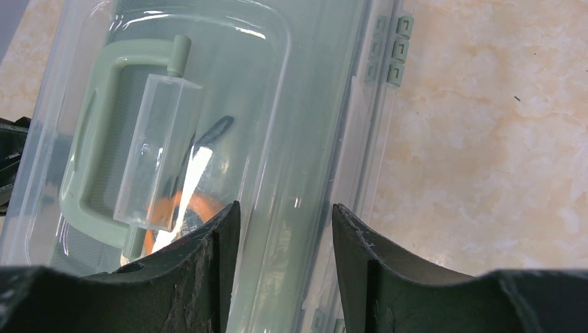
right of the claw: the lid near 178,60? no
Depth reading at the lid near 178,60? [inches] about 6.2 inches
